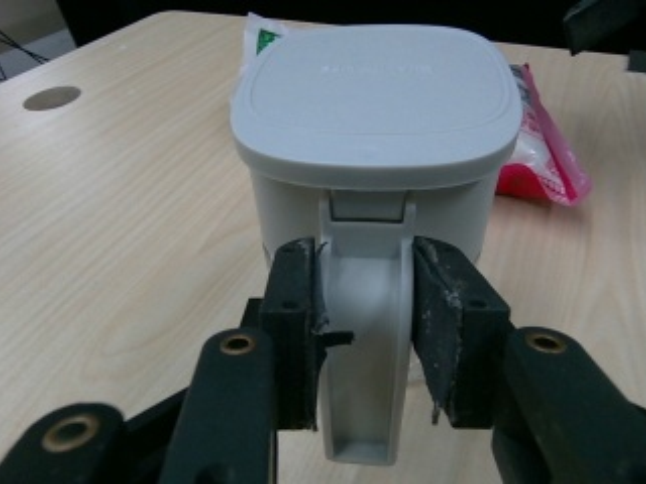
Judging from the image, how far is the surface at 408,89 from the surface at 73,21?
(A) 153.2 cm
(B) 270.3 cm
A
Is the distance from the camera to the surface at 150,333 greater than the distance to the surface at 73,21?
(A) No
(B) Yes
A
Report the depth value at the surface at 249,33.
(A) 14.8 cm
(B) 21.6 cm
(C) 10.1 cm
(D) 31.6 cm
D
